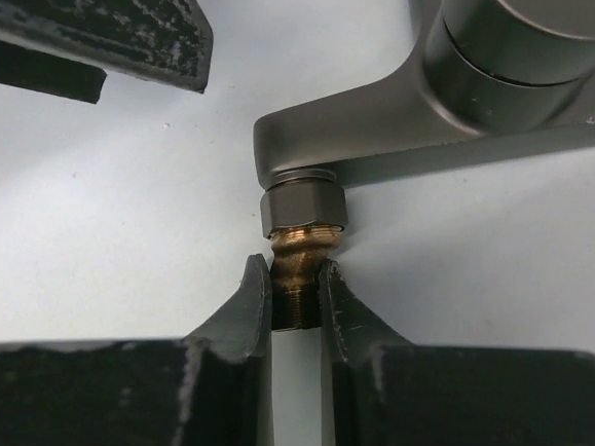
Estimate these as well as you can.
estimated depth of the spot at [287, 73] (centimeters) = 18.7
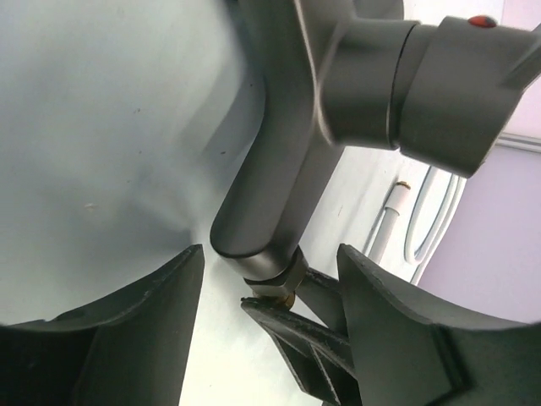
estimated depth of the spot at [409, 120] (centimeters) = 12.0
